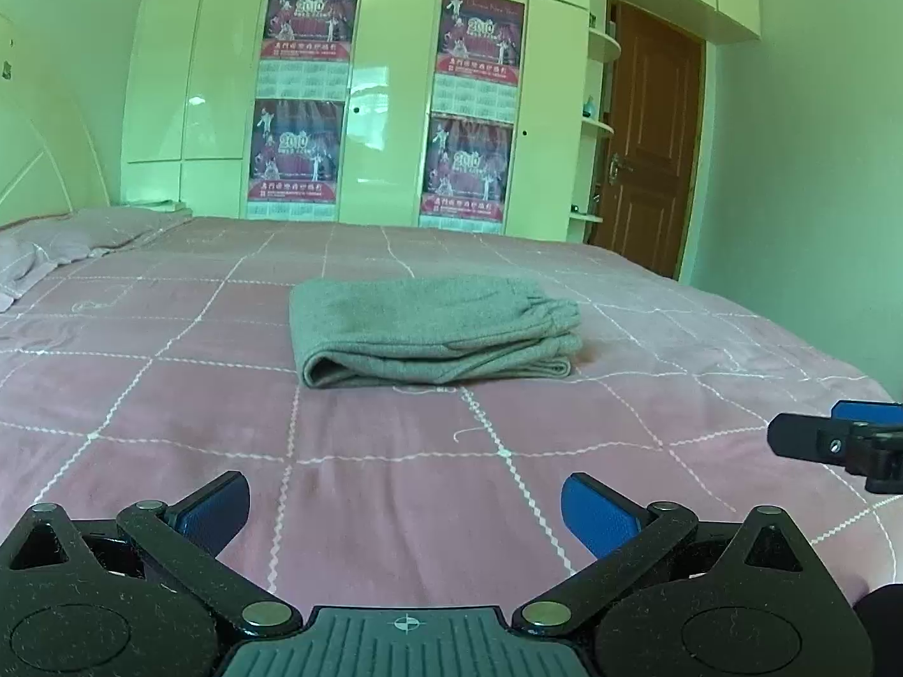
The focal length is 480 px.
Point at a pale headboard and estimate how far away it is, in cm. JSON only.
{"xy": [12, 166], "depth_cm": 90.9}
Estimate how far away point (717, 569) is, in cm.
6.3
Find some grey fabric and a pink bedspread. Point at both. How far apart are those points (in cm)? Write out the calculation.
Grey fabric: pixel (430, 331), depth: about 47.7 cm
Pink bedspread: pixel (139, 373), depth: about 40.3 cm
Gap in the image plane: about 27.6 cm
Depth gap = 47.7 - 40.3 = 7.4 cm
Straight-line distance = sqrt(gap in the image plane^2 + depth gap^2) = sqrt(27.6^2 + 7.4^2) = 28.6 cm
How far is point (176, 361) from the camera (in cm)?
43.9
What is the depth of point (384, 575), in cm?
22.1
